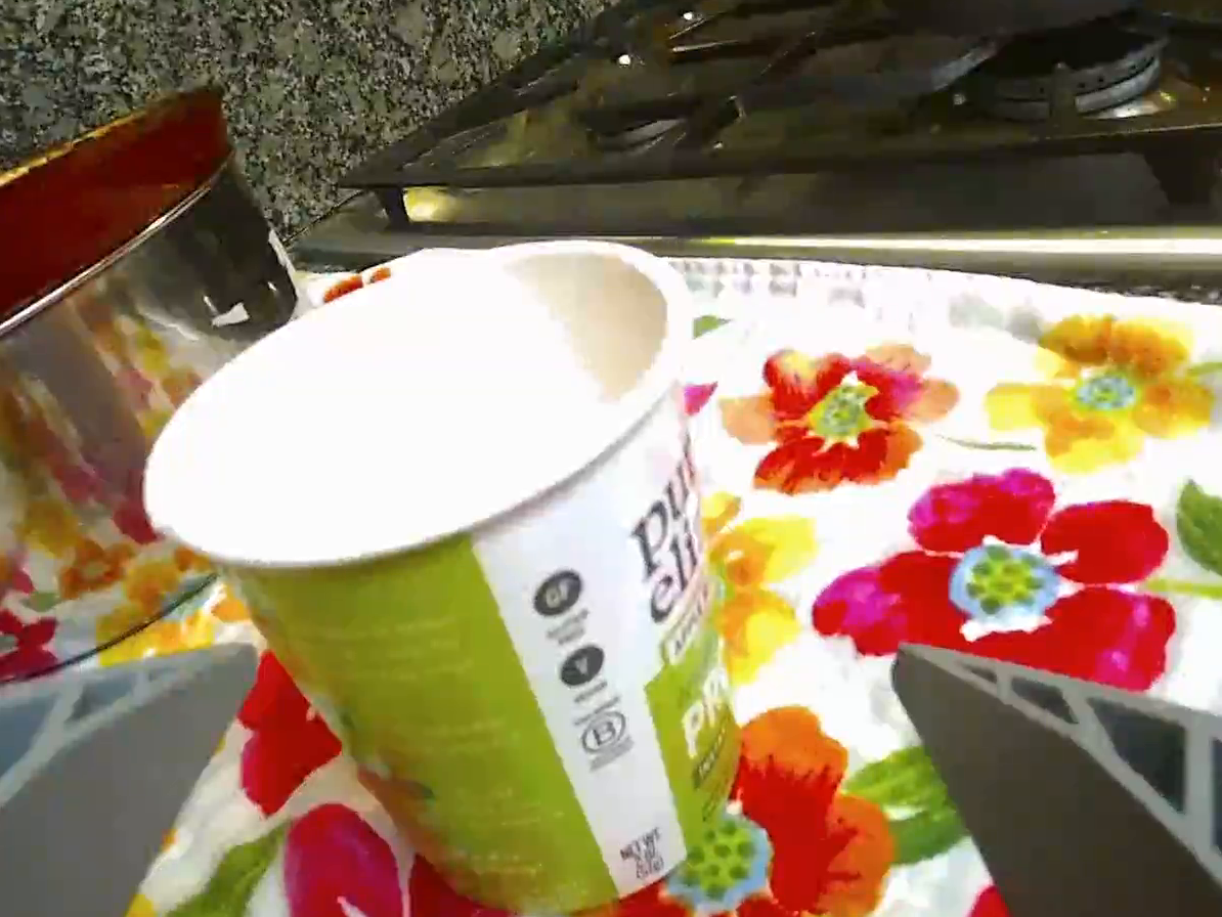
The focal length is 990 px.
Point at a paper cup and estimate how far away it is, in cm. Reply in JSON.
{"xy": [421, 595], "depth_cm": 12.0}
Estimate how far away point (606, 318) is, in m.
0.171
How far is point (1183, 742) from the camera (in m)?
0.075
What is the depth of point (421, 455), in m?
0.187
